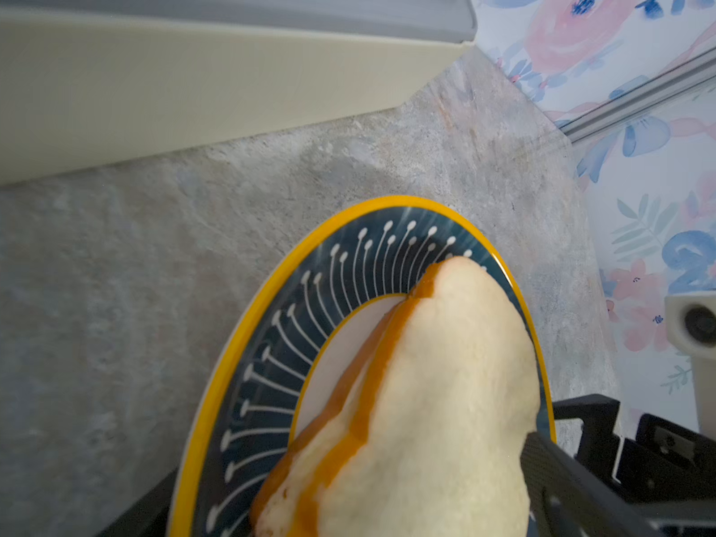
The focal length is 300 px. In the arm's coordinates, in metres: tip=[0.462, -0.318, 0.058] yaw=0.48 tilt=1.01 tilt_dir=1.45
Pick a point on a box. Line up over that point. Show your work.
Box: at (144, 93)
Going straight down, the gripper lands at: (381, 443)
Error right in the picture ≈ -0.076 m
Error up in the picture ≈ 0.080 m
Picture right, in the arm's axes = (cos(yaw), sin(yaw)) = (cos(0.48), sin(0.48)) = (0.887, 0.462)
Picture up, in the arm's axes = (-sin(yaw), cos(yaw)) = (-0.462, 0.887)
Move = error right · picture right + error up · picture up = -0.076 · (0.887, 0.462) + 0.080 · (-0.462, 0.887) = (-0.104, 0.036) m
New position = tip + move = (0.462, -0.318) + (-0.104, 0.036) = (0.358, -0.282) m
Distance to move = √((-0.104)² + 0.036²) = 0.110 m
Lined up to begin with (within 0.02 m)? 0.110 ≥ 0.02, so no
